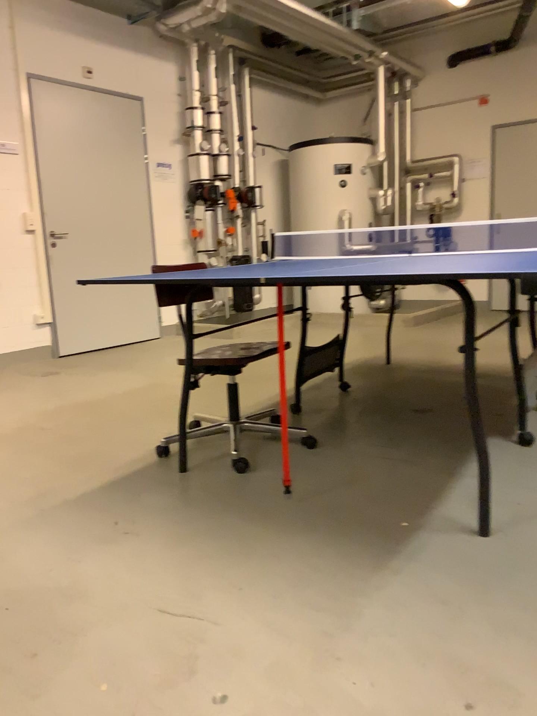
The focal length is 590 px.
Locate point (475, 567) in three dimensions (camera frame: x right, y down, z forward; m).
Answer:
(0.53, 0.56, 1.52)

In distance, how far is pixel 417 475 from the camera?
2135mm

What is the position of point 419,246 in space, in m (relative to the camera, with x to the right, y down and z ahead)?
(0.74, -0.51, 2.89)

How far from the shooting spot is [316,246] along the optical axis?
3283 mm

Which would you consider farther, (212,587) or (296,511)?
(296,511)

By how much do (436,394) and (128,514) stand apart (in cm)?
192

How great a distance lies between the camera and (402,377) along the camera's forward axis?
3.65 metres

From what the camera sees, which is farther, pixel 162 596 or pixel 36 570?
pixel 36 570

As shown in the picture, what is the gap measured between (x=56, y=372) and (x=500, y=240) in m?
3.08

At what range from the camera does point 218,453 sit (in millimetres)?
2461

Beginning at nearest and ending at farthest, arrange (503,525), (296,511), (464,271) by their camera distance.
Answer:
(464,271) < (503,525) < (296,511)

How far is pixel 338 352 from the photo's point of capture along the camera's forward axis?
3.19m

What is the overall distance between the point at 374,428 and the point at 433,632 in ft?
4.85

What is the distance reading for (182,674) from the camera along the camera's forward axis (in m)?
1.19

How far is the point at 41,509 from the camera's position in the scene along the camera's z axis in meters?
1.99

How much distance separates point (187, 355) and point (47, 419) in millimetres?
1069

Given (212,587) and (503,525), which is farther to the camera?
(503,525)

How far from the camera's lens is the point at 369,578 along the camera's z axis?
149 centimetres

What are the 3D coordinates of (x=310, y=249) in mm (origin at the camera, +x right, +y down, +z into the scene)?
(236, -554, 3250)

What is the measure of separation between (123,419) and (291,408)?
85 cm

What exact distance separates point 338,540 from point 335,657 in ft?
1.67

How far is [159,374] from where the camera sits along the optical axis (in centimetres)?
399

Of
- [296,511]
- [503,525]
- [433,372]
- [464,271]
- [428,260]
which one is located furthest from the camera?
[433,372]
